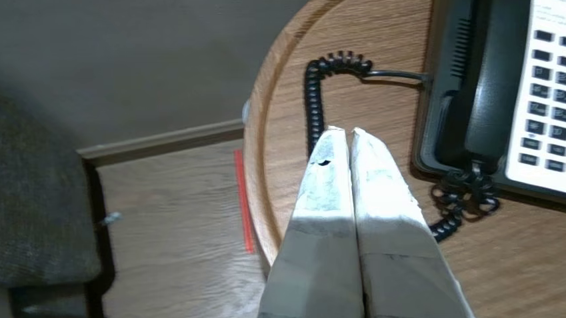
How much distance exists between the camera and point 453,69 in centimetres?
32.8

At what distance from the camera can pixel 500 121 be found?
0.979 ft

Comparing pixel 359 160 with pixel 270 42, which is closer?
pixel 359 160

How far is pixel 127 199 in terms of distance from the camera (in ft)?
3.136

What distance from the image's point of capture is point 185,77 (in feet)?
2.317

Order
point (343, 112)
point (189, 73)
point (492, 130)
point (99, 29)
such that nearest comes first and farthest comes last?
point (492, 130) → point (343, 112) → point (99, 29) → point (189, 73)

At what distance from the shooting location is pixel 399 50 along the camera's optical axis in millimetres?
382

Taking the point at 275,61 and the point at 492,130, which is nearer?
the point at 492,130

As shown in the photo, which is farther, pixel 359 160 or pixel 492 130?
pixel 492 130

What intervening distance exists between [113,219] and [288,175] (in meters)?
0.694

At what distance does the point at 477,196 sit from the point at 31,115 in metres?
0.613

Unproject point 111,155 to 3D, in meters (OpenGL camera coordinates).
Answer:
(-0.365, 0.006, -0.940)

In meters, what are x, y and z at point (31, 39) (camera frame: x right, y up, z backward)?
(-0.306, 0.146, -0.543)

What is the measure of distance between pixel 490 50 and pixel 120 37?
46.1 centimetres

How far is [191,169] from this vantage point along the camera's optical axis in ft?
3.246

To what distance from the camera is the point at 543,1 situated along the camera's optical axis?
340mm

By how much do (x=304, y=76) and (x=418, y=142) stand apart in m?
0.108

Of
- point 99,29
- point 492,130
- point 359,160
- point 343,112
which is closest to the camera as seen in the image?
point 359,160

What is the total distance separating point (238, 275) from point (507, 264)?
64.5cm

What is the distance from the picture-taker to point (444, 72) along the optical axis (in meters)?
0.328

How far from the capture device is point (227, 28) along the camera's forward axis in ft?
1.987

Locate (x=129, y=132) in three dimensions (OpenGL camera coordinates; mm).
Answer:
(-298, 51, -856)

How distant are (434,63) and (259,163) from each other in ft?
0.523
